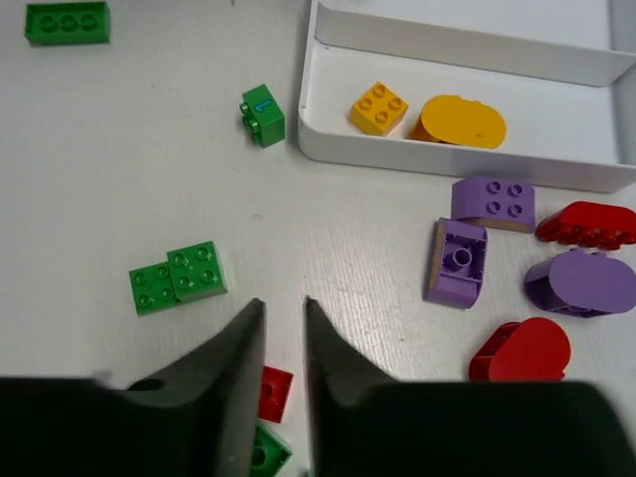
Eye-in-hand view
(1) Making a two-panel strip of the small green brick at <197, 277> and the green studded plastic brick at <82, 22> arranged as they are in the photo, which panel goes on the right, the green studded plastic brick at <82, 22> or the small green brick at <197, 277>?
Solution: The small green brick.
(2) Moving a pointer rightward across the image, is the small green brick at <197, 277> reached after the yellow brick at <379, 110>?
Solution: No.
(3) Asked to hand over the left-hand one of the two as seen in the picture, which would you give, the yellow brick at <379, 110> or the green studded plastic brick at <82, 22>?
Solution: The green studded plastic brick.
